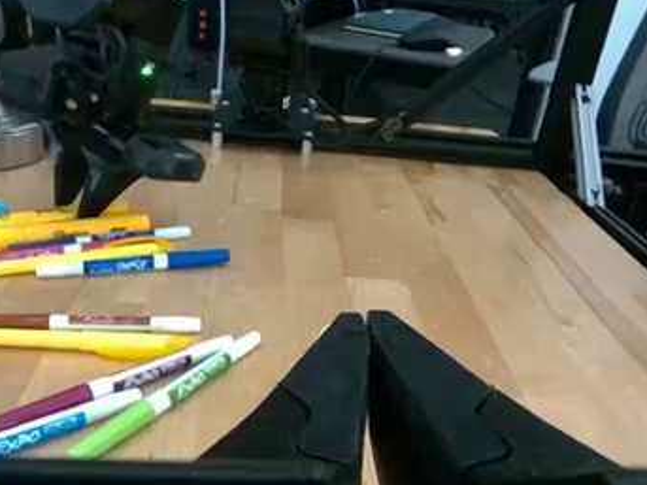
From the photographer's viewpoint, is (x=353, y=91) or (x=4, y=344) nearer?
(x=4, y=344)

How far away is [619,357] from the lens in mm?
428

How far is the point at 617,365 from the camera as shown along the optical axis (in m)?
0.42

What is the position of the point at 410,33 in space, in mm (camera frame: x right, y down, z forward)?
(178, -434, 1266)

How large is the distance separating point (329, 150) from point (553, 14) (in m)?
0.30

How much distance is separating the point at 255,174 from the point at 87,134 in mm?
246

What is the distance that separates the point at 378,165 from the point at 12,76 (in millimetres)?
438

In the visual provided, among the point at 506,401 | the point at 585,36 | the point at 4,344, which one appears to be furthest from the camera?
the point at 585,36

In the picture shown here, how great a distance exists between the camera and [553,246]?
587 millimetres

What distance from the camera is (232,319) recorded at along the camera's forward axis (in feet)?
1.34

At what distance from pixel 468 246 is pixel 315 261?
15.3cm

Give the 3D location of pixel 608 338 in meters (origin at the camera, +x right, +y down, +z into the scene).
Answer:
(0.205, 0.069, 0.450)

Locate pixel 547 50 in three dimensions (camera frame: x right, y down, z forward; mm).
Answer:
(291, -251, 800)

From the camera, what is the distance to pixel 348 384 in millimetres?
76

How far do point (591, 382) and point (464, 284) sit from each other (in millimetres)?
127

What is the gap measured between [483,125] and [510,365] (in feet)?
1.73

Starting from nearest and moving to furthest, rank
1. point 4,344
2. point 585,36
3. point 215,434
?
point 215,434, point 4,344, point 585,36

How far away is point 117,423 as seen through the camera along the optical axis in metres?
0.30

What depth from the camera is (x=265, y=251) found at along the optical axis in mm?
503

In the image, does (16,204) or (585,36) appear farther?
(585,36)

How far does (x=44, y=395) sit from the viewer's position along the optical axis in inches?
12.63

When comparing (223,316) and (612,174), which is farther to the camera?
(612,174)

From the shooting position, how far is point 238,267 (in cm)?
47.4
